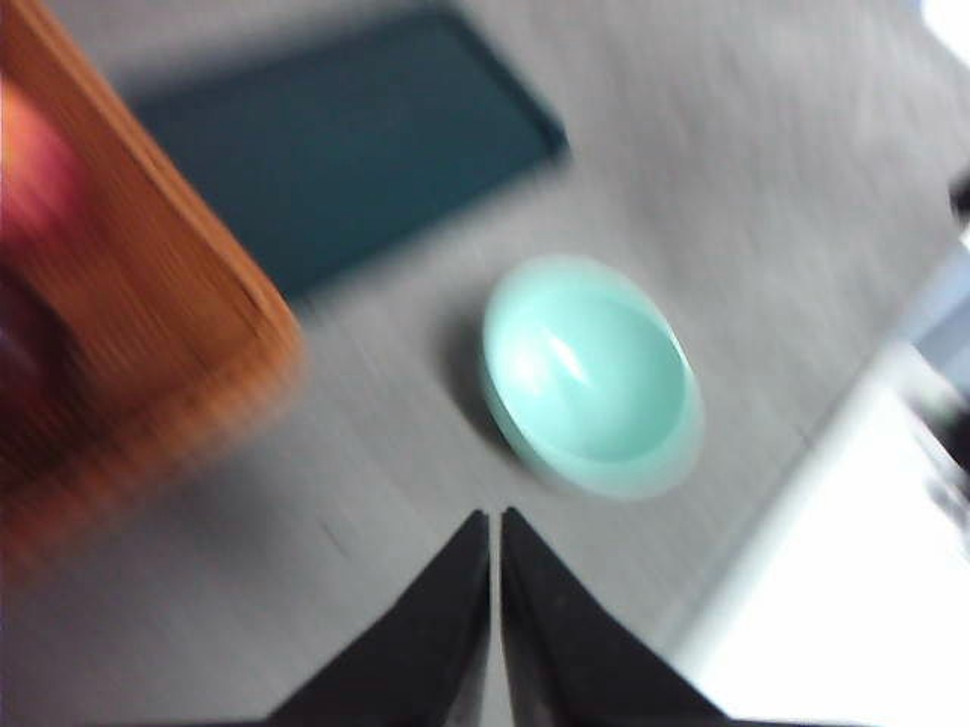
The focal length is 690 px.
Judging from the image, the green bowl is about 16.9 centimetres long.
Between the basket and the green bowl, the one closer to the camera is the basket.
